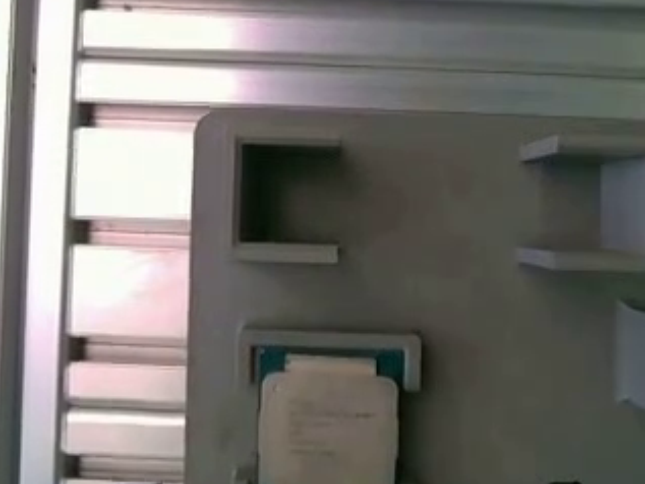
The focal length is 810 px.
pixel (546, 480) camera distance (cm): 27.3
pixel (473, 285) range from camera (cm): 26.9
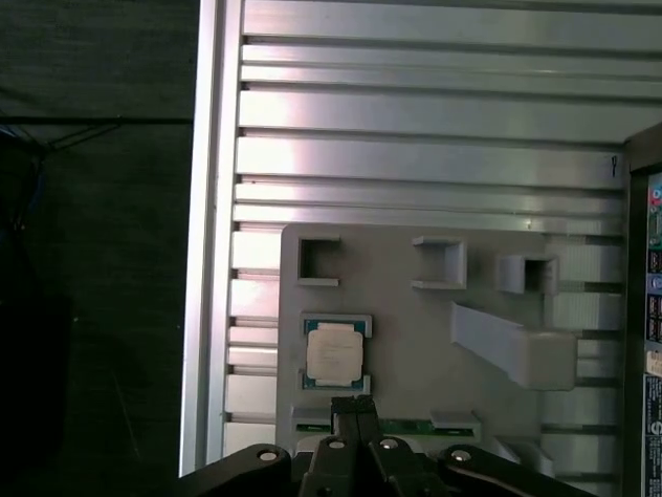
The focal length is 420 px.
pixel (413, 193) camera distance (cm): 35.1
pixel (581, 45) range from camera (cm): 35.4
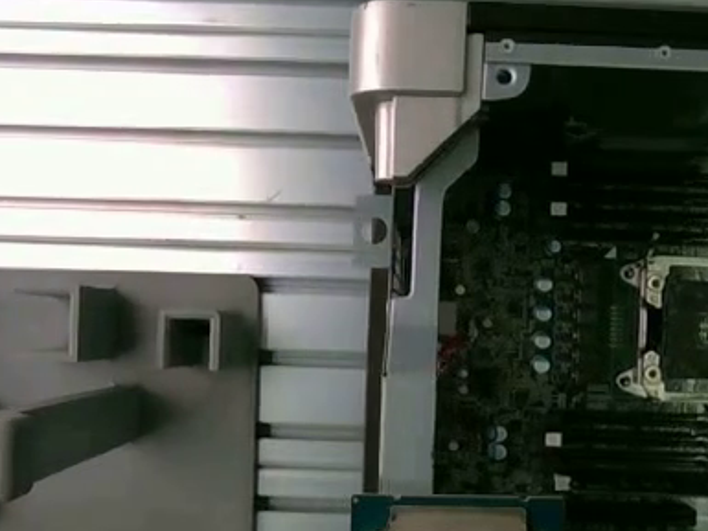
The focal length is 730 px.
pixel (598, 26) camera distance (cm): 22.9
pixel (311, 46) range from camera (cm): 41.2
